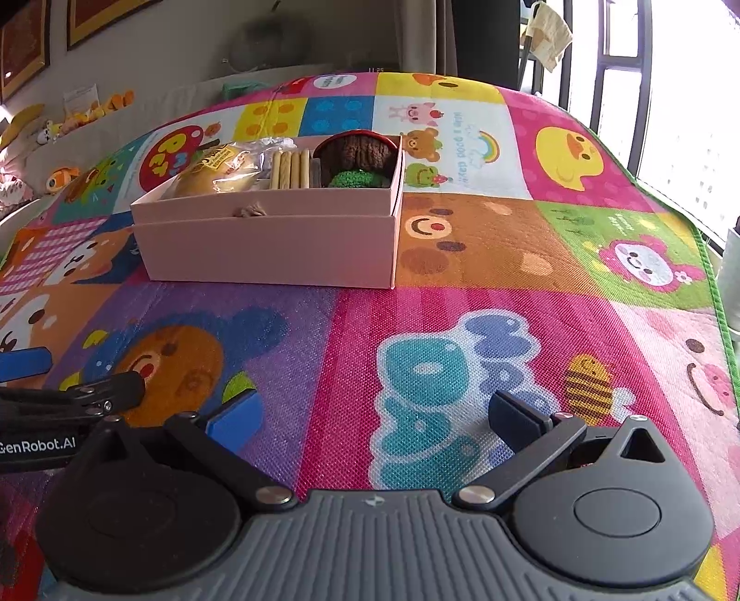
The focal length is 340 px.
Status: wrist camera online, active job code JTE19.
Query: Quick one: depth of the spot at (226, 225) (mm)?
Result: About 203 mm
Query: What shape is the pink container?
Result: It is rectangular.
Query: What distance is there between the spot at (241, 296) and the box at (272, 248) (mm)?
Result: About 41 mm
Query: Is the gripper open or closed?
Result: The gripper is open.
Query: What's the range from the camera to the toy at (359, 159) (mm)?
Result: About 254 mm
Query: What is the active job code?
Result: JTE19
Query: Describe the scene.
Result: A black gripper faces a colourful mat printed with cartoon animals. On the mat sits a pink container holding a wrapped item, some pale sticks and a dark brown item above a green one. Behind it are a light-coloured sofa with toys on it and a bright window.
